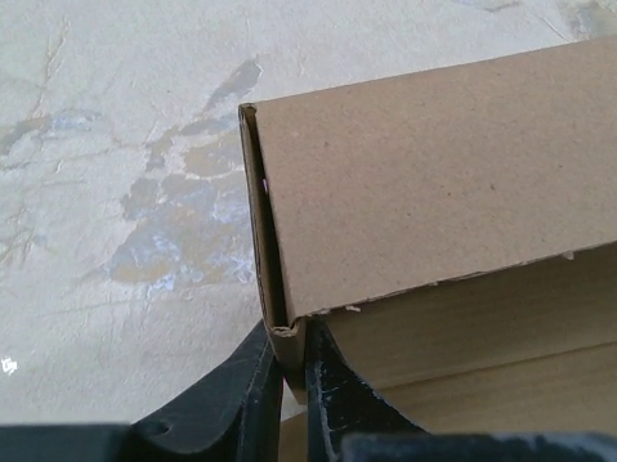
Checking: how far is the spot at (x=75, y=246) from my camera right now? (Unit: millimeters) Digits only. 198
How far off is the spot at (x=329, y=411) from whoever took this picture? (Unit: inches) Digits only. 3.2
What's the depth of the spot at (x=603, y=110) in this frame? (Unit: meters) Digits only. 0.101
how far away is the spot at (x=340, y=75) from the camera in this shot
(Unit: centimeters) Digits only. 22.9
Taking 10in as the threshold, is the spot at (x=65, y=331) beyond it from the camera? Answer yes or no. no
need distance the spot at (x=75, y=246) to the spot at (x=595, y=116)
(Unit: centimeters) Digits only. 18.1
